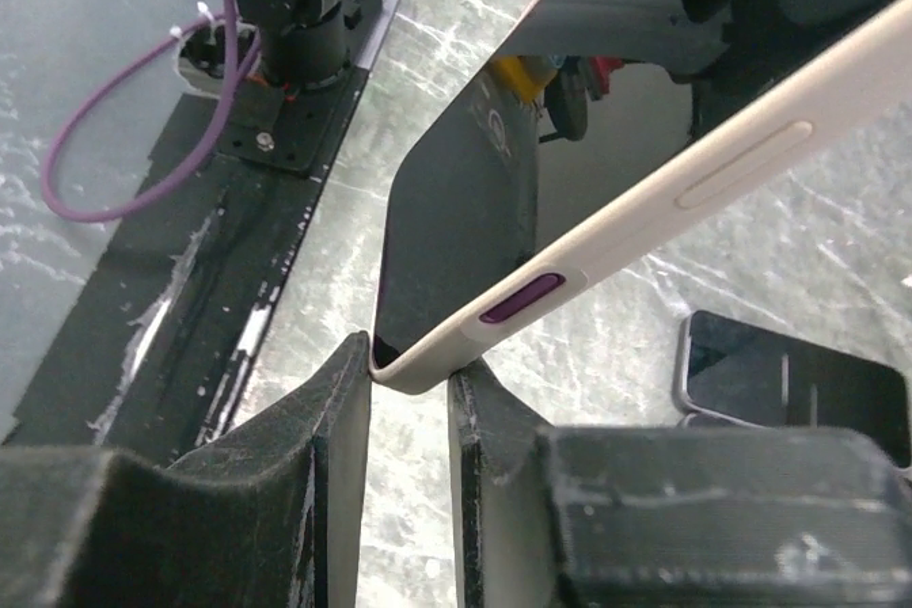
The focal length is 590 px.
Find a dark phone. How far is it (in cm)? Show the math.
Location: (794, 391)
Edge pixels: (678, 356), (908, 416)
Size in pixels = sqrt((908 - 678)**2 + (416 - 356)**2) = 238 px
Real size ~ 15.0 cm
Distance from the camera = focal length * real size / size in pixels = 590 * 15.0 / 238 = 37.2 cm
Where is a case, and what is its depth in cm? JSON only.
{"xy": [426, 365], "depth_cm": 11.9}
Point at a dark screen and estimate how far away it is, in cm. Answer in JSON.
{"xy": [462, 228], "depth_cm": 11.9}
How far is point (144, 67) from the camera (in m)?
0.456
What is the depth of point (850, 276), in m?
0.426
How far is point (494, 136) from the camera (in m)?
0.123
